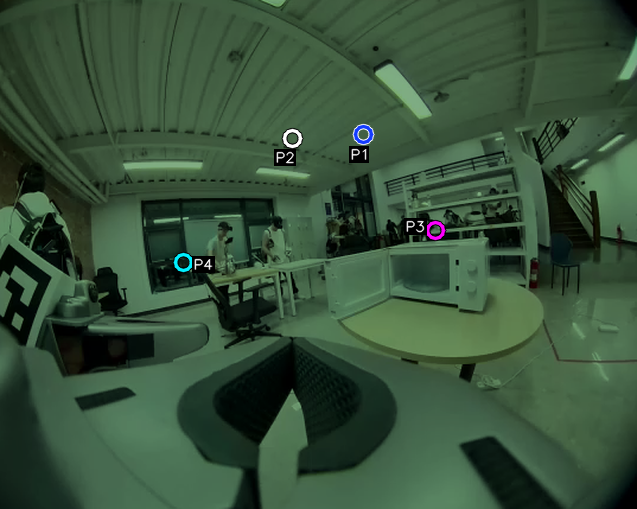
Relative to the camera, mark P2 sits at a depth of nine feet.
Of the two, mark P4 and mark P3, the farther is mark P4.
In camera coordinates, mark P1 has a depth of nine feet.
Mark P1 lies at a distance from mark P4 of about fifteen feet.
